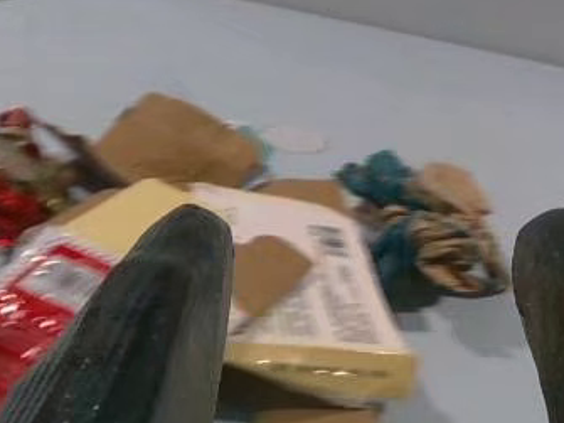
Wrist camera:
Along the camera's viewing axis, the surface at (105, 358) is 0.07 m out.
From the lens, the surface at (302, 412) is about 0.23 m away.
Depth comparison of the surface at (450, 312) and the surface at (463, 48): the farther is the surface at (463, 48).
The camera sees the surface at (465, 54) at a depth of 0.86 m.
The distance from the camera to the surface at (332, 209) comes out to 0.33 m.
